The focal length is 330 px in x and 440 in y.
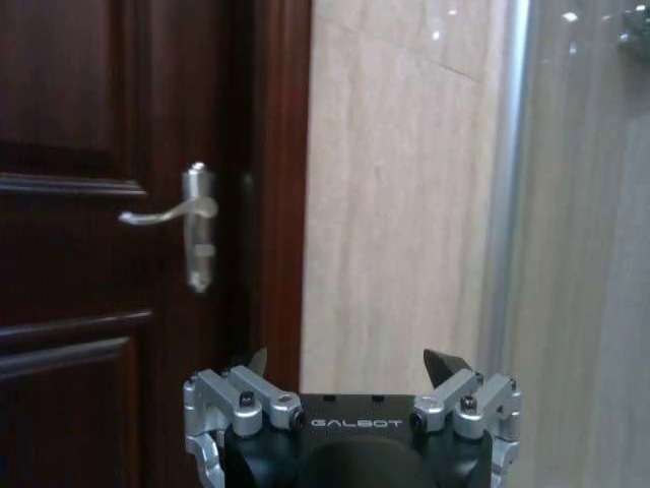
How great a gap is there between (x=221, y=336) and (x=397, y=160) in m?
0.343

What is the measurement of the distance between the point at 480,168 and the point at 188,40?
556 millimetres

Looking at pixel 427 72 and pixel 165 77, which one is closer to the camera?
pixel 165 77

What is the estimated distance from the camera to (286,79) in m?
0.412

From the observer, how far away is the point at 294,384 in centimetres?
44.8

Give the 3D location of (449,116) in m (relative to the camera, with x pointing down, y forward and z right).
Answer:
(-0.180, 0.612, 0.227)

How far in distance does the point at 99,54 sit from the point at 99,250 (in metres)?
0.168

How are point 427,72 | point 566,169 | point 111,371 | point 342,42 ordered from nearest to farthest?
point 111,371
point 342,42
point 427,72
point 566,169

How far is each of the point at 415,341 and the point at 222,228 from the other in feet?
1.252

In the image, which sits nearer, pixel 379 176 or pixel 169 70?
pixel 169 70

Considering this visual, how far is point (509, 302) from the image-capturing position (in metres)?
0.731

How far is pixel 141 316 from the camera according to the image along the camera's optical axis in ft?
1.376

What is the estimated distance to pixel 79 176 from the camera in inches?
14.84

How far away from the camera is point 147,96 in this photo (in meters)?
0.401

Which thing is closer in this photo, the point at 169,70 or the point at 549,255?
the point at 169,70

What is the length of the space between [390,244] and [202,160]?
31.1 centimetres

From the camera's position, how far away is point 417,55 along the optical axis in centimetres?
55.7

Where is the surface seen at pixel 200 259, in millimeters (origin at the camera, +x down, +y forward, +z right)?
(12, 432, -163)

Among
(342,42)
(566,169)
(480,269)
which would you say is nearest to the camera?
(342,42)

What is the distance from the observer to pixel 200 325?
0.439 m

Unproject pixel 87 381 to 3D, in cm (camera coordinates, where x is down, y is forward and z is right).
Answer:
(12.2, 40.2, -28.7)

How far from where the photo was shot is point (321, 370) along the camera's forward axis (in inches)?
20.41

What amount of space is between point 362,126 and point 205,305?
299 mm
